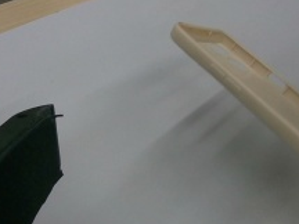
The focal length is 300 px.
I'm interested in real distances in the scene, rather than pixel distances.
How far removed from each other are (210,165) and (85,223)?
0.379ft

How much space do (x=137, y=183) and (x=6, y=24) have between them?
1.011ft

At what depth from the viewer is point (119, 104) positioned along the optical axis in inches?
12.15

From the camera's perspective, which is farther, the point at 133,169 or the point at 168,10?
the point at 168,10

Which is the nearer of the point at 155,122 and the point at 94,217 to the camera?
the point at 94,217

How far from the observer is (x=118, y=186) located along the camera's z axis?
25.1 cm

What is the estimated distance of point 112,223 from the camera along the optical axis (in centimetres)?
23.2

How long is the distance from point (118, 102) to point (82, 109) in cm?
3.6

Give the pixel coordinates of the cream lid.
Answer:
[245,72]

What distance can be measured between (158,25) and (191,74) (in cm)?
9.8

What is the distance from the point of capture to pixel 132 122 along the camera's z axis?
0.967ft

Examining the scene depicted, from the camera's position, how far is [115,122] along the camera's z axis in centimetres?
29.3

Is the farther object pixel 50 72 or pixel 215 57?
pixel 50 72

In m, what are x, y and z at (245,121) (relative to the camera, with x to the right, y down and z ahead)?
(0.098, 0.009, 0.304)

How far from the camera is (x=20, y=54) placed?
346 mm

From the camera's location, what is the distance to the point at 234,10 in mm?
432

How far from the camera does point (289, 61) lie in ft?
1.201

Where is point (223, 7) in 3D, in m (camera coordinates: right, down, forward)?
(0.110, -0.156, 0.435)
